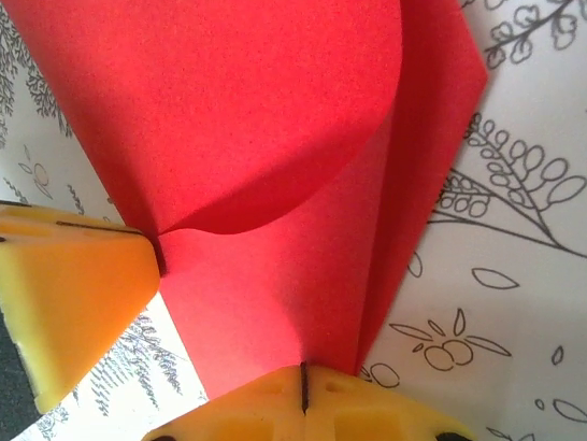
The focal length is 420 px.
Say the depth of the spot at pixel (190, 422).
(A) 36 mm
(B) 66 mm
B
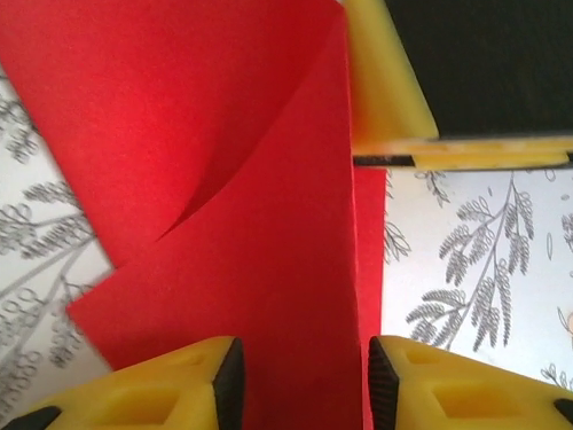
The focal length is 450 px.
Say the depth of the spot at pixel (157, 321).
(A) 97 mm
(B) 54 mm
A
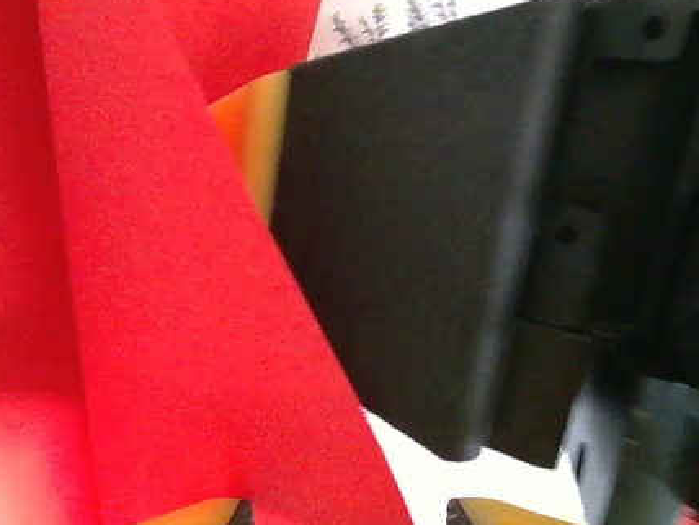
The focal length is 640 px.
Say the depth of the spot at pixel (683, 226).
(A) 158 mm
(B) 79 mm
B
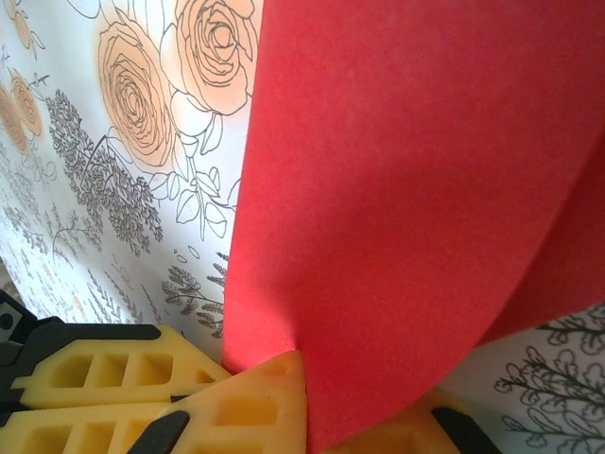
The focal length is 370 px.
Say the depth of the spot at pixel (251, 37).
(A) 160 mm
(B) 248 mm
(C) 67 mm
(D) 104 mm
C
